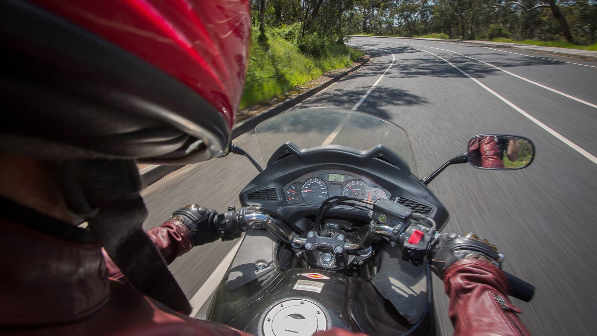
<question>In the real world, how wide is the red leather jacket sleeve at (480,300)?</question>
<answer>Best guess: 149 millimeters.</answer>
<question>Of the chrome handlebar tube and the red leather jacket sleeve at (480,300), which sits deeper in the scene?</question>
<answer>Probably the chrome handlebar tube.</answer>
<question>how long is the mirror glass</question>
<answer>About 171 millimeters, I think.</answer>
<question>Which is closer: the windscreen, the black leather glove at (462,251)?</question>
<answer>The black leather glove is nearer the lens.</answer>
